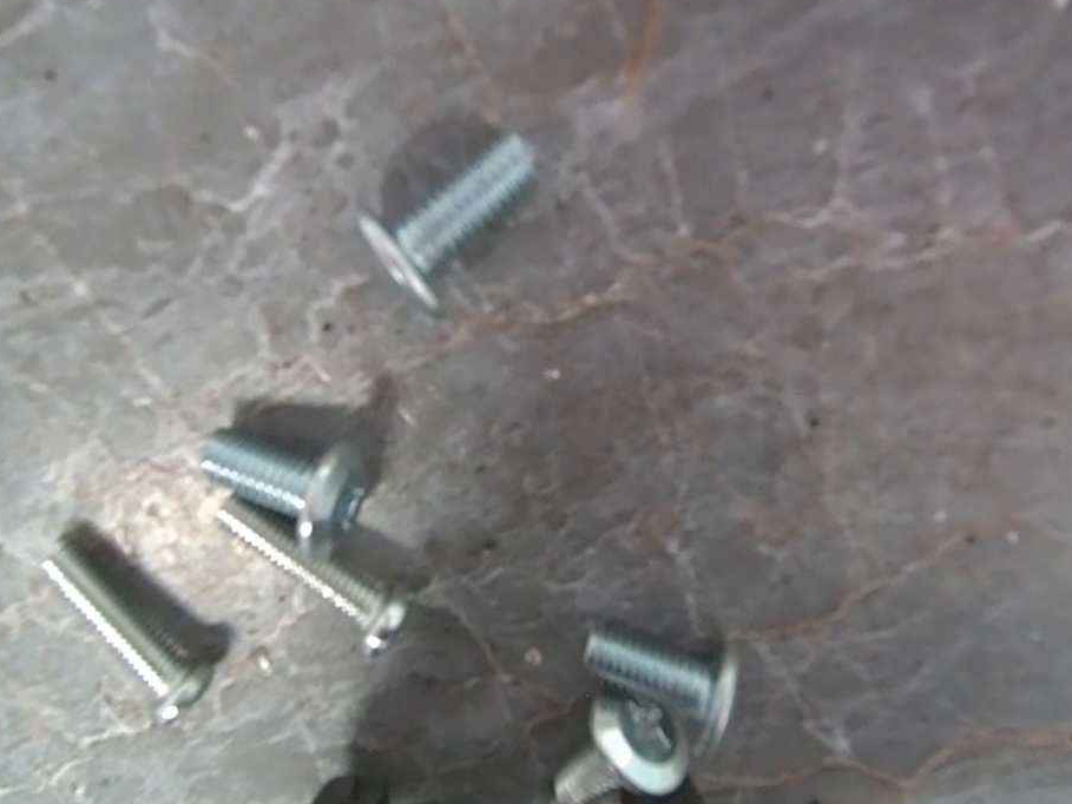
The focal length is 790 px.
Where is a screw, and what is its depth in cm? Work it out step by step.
Pixel: (485, 189)
Opposite edges: (387, 270), (523, 194)
Span in pixels = √((523 - 387)² + (270 - 194)²) = 156 px
Physical span ≈ 1.4 cm
Depth = focal length × physical span / span in pixels = 790 × 1.4 / 156 = 7.1 cm
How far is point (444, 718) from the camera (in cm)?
9.5
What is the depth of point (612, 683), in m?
0.091
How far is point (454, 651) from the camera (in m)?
0.092
